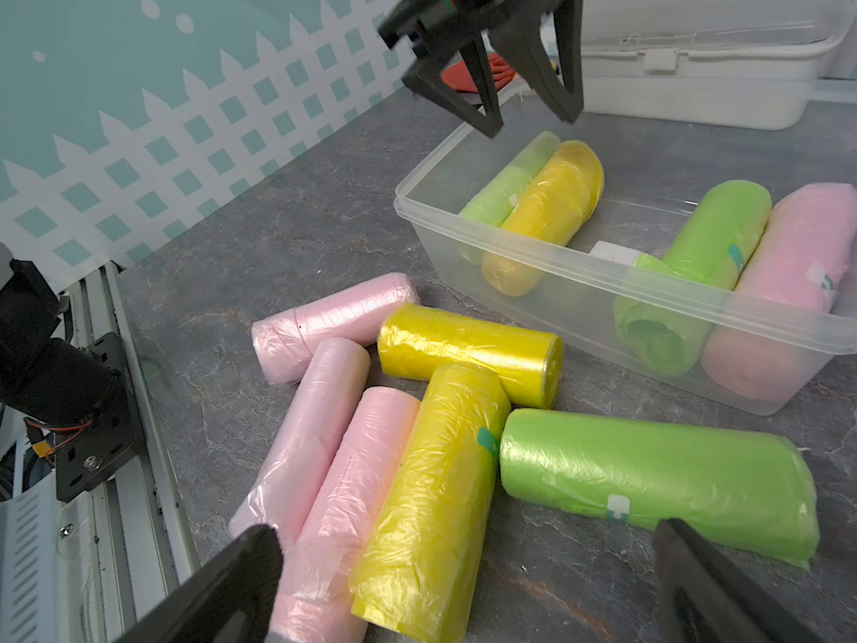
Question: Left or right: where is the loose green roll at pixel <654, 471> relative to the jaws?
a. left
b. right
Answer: b.

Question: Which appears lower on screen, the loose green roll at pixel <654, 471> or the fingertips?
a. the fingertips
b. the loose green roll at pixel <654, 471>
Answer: a.

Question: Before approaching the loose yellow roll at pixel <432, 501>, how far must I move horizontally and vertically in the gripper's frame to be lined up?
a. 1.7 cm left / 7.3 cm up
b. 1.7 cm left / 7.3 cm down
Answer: b.

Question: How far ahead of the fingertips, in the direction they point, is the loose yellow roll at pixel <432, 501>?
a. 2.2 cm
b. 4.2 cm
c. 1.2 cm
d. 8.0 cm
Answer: d.

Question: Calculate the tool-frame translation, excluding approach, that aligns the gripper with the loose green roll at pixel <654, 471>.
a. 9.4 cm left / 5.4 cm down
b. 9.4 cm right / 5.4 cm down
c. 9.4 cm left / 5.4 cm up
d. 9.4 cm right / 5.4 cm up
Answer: b.

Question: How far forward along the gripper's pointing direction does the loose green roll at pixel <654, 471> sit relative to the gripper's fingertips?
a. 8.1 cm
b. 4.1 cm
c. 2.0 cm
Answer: a.

